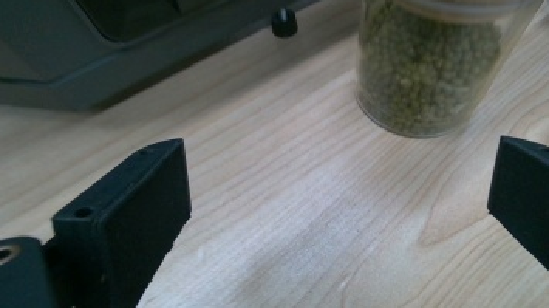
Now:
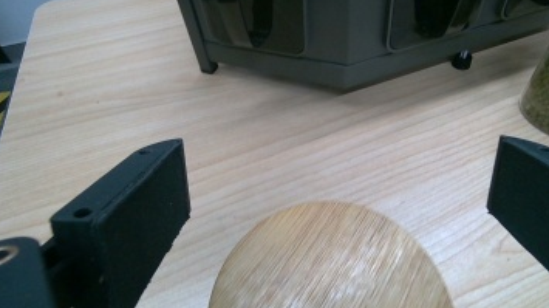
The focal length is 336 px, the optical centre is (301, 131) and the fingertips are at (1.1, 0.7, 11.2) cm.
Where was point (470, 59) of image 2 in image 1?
[294, 20]
